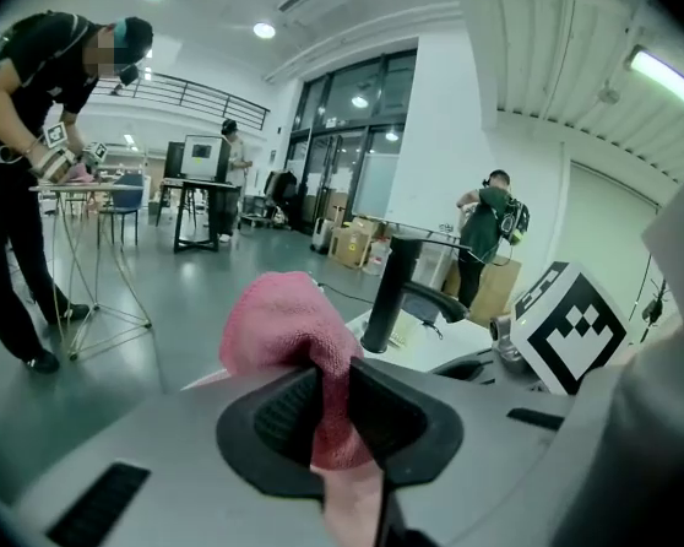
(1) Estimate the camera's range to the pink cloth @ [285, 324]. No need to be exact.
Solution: It's about 10 centimeters away.
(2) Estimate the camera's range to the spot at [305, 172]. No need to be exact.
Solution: It's about 410 centimeters away.
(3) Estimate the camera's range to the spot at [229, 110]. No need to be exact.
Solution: It's about 338 centimeters away.
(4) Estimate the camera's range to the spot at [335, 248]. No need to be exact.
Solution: It's about 269 centimeters away.
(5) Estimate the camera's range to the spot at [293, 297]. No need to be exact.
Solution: It's about 11 centimeters away.
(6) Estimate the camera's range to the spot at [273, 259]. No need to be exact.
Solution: It's about 210 centimeters away.
